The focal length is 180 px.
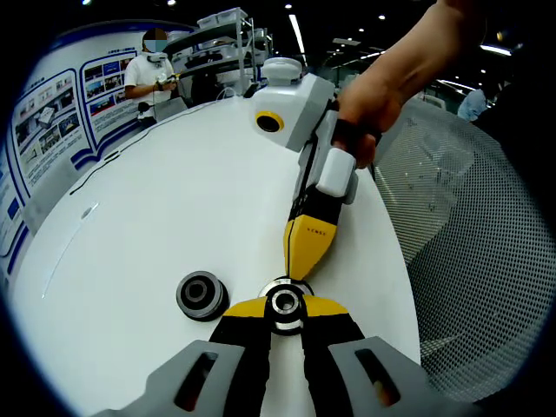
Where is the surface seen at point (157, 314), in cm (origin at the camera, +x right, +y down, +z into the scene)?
(-11.5, 9.5, 12.3)

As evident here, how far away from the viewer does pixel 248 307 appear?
0.301ft

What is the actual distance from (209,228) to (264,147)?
0.232 meters

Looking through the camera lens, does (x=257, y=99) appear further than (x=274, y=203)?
No

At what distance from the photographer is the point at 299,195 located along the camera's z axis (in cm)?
15.8

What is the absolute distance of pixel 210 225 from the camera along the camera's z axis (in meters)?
0.208

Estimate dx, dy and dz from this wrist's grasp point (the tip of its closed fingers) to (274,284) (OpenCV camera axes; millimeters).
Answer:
(-9, -4, 18)

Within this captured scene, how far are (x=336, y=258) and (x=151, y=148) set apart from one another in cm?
66.2

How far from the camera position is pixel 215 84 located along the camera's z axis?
2046mm

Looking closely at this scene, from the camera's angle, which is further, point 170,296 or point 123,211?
point 123,211

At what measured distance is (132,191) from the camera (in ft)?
0.945

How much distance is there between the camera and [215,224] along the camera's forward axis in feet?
0.684

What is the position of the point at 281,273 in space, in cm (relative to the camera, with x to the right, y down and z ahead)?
(-0.1, 5.4, 16.0)

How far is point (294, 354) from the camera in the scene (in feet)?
0.345

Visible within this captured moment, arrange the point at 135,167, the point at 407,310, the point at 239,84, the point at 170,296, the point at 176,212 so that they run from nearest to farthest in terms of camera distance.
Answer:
1. the point at 407,310
2. the point at 170,296
3. the point at 176,212
4. the point at 135,167
5. the point at 239,84

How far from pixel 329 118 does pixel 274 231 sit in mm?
125

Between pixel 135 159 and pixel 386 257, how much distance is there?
680 mm

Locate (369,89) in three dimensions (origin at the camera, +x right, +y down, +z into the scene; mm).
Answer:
(78, -111, 123)

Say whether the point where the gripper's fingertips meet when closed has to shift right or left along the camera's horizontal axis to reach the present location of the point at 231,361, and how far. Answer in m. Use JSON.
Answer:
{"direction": "left", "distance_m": 0.021}

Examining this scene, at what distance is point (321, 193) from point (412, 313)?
0.443ft

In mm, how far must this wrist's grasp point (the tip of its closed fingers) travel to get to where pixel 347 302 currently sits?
57

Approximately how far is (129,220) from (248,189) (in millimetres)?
204

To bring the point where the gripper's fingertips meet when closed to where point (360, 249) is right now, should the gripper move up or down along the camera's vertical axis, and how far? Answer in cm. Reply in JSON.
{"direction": "up", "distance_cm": 2.1}

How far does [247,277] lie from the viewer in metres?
0.157

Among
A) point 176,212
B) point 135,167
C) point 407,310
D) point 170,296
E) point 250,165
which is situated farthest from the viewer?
point 135,167

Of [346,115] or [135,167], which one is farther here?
[135,167]

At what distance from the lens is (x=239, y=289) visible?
0.148 meters
